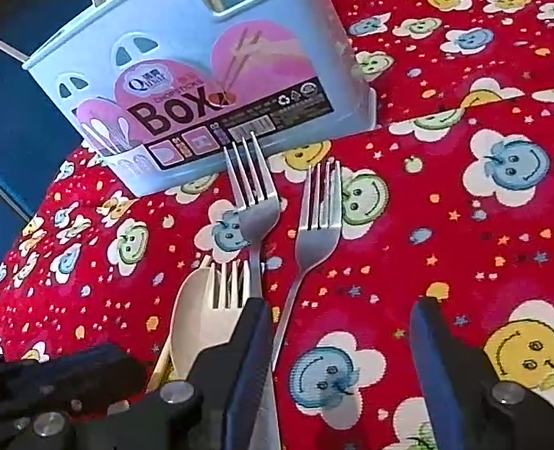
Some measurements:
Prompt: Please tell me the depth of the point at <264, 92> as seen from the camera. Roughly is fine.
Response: 230 mm

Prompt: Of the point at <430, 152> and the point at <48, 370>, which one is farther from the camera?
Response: The point at <430, 152>

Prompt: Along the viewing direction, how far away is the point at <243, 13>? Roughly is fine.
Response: 197 mm

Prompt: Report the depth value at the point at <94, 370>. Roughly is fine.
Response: 166 mm

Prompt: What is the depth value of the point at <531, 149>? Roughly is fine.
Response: 166 mm

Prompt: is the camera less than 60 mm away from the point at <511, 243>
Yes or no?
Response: No

